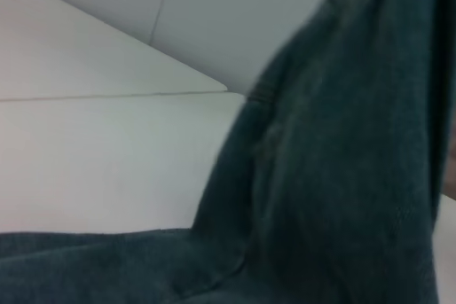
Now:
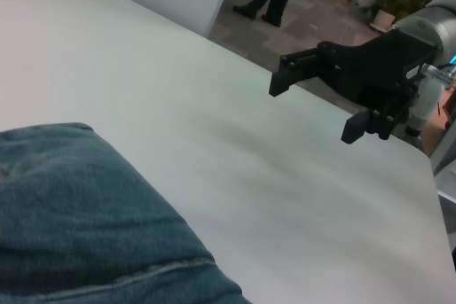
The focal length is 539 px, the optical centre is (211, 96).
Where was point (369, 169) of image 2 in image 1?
out of view
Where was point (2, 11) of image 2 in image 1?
[113, 114]
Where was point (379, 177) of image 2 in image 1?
out of view
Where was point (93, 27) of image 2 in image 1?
[222, 135]
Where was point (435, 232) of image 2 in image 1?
out of view
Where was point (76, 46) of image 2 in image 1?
[196, 158]
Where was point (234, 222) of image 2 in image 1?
out of view
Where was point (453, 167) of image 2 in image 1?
out of view
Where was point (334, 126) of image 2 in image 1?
out of view
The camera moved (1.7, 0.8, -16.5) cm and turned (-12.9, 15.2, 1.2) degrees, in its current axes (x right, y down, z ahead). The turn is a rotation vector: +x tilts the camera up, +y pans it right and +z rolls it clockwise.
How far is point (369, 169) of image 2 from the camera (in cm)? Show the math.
In image 1: out of view, so can't triangulate
Depth ≈ 64.7 cm
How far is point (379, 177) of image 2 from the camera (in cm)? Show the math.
In image 1: out of view, so can't triangulate
Depth ≈ 63.6 cm
